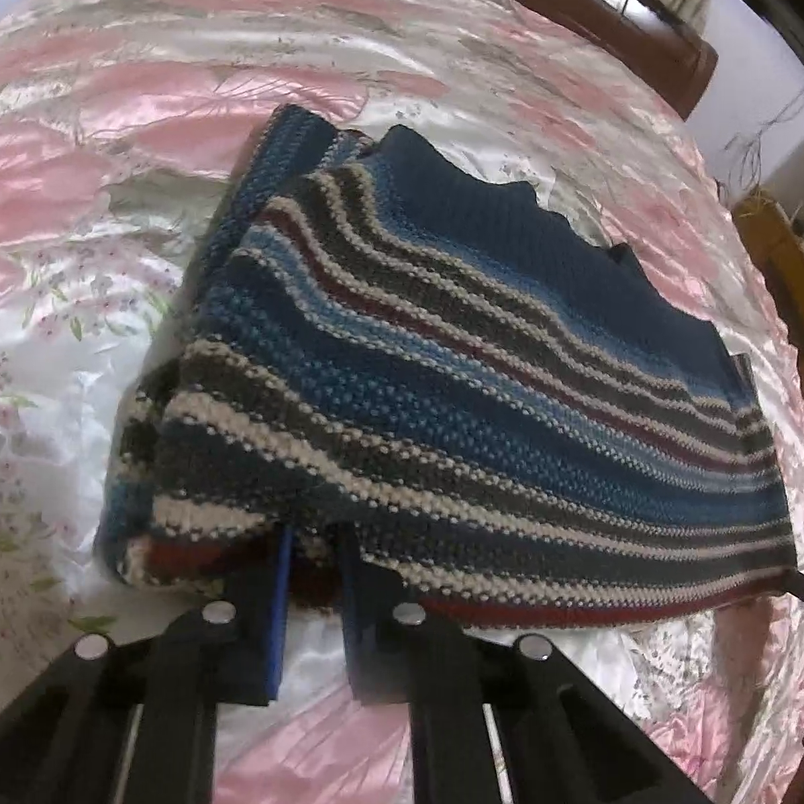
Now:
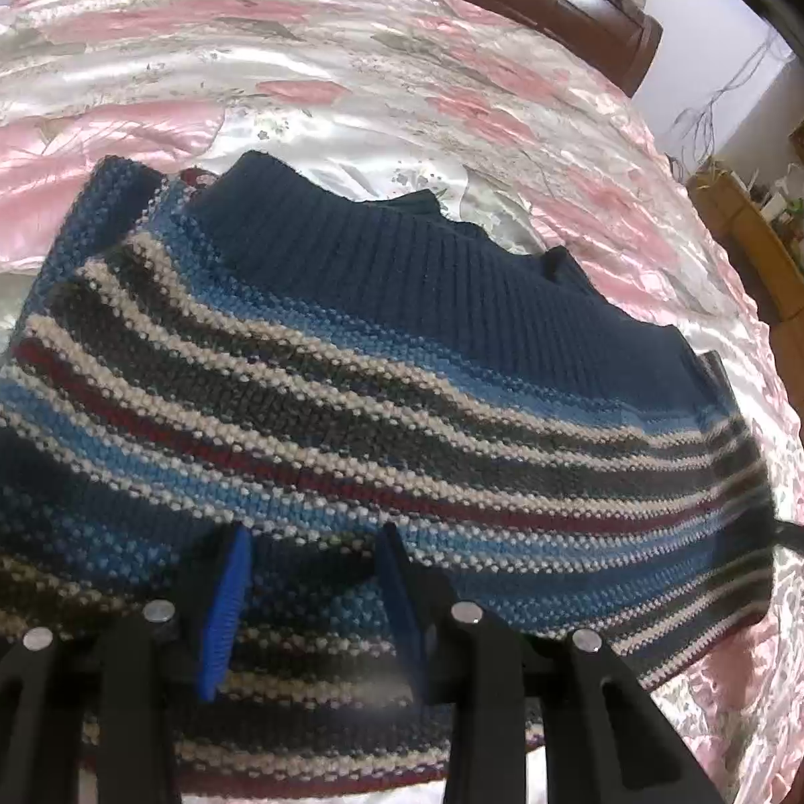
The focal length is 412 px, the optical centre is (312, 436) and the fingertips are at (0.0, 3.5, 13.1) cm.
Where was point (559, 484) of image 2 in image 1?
[632, 405]
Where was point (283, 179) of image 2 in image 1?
[427, 152]
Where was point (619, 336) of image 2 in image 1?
[668, 319]
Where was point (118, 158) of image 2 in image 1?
[298, 107]
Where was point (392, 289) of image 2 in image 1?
[511, 248]
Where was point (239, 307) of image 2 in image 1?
[410, 236]
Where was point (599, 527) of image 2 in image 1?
[661, 443]
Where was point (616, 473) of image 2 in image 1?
[669, 410]
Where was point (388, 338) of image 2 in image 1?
[516, 277]
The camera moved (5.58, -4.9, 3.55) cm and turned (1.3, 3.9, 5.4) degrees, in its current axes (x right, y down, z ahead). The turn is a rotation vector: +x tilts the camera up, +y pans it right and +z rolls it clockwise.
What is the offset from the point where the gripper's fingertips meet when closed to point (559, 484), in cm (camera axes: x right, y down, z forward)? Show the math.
Same point in image 1: (632, 405)
Lens distortion: too large to triangulate
Estimated depth: about 15.5 cm
Right of the camera: about 10.7 cm
Down from the camera: about 2.1 cm
Offset = (right, down, depth) - fingertips = (10.7, 2.1, 15.5) - (0.0, 3.5, 13.1) = (10.7, -1.4, 2.4) cm
Between the fingers? no
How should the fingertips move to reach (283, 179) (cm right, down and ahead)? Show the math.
Same point in image 1: (427, 152)
Lens distortion: too large to triangulate
Estimated depth: about 17.6 cm
Right of the camera: about -1.4 cm
Down from the camera: about -12.8 cm
Offset = (right, down, depth) - fingertips = (-1.4, -12.8, 17.6) - (0.0, 3.5, 13.1) = (-1.4, -16.3, 4.5) cm
Between the fingers? no
